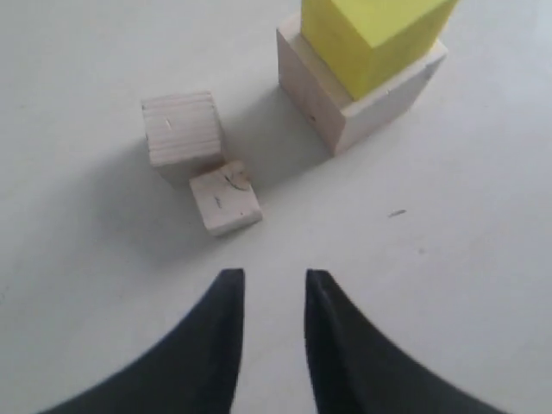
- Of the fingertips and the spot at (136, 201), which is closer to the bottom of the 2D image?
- The fingertips.
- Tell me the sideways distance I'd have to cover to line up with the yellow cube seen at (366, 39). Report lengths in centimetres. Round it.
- Right: 4 cm.
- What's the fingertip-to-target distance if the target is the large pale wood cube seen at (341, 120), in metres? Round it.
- Around 0.18 m.
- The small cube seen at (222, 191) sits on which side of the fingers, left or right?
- Left.
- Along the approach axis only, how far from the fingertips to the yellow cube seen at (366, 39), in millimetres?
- Around 120 mm.
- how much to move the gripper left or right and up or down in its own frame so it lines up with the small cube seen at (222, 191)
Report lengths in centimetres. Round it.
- Left: 4 cm and down: 4 cm.
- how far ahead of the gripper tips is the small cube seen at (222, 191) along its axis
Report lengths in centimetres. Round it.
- Around 18 cm.
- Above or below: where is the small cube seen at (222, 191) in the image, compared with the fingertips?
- Above.
